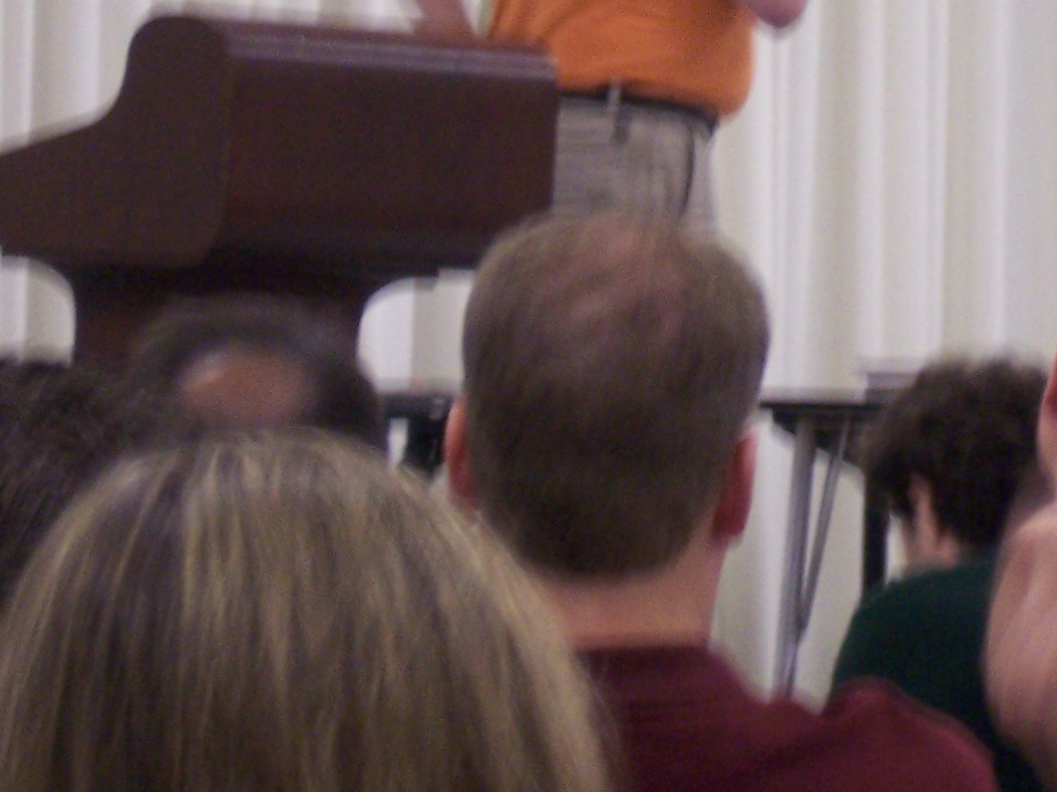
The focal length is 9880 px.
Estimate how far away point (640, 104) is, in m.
12.570
